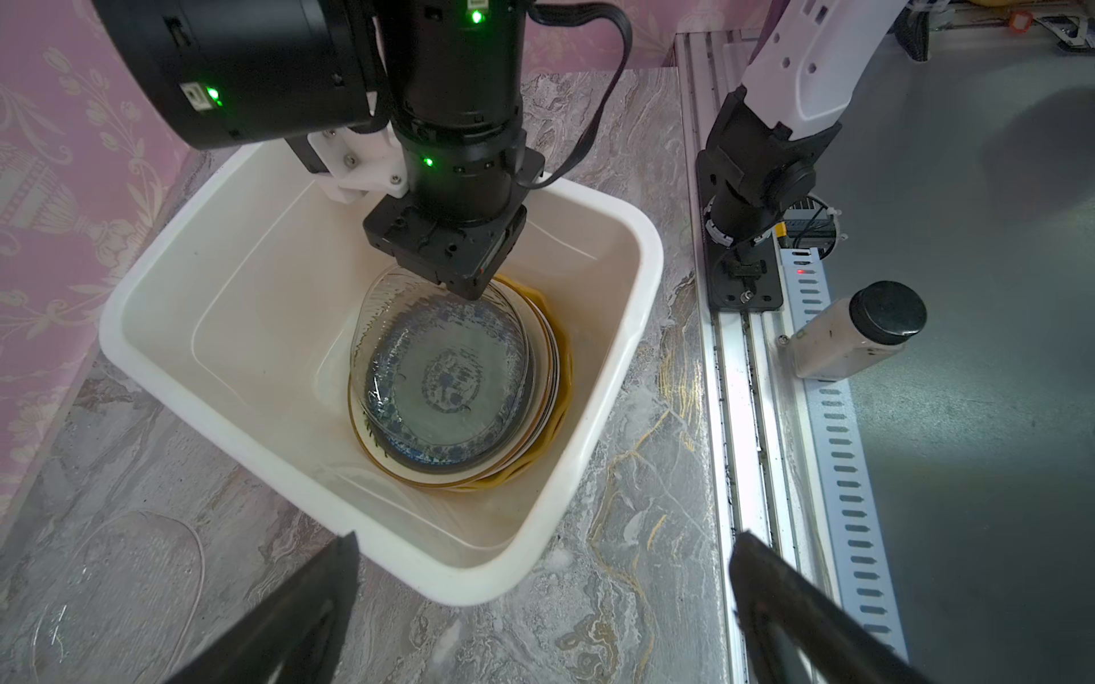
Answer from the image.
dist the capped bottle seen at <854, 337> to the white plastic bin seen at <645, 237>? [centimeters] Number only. 18.9
